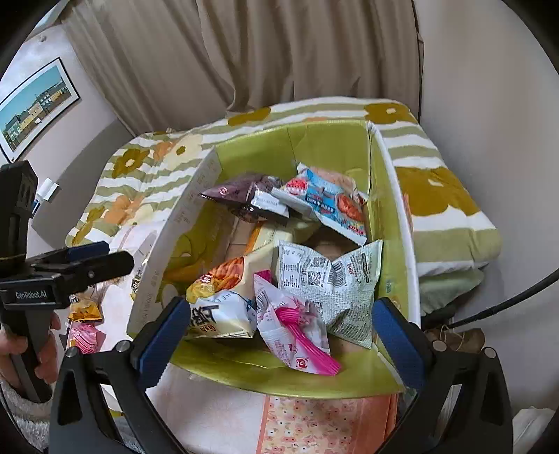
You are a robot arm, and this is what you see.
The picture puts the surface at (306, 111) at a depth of 930 mm.
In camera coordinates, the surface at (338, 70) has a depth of 939 mm.
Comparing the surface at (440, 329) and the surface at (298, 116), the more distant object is the surface at (298, 116).
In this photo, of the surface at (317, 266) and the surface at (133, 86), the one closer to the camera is the surface at (317, 266).
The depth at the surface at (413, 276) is 120 mm.
